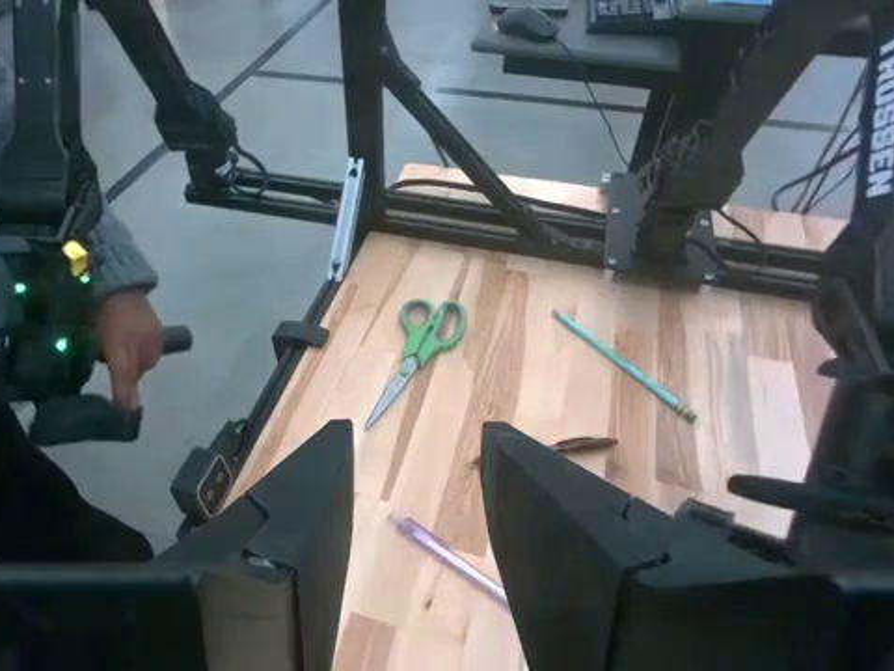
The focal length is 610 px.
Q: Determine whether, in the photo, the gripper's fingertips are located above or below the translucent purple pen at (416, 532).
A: above
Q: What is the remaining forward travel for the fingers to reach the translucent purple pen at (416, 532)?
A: about 32.6 centimetres
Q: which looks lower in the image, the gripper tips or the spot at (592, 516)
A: the spot at (592, 516)
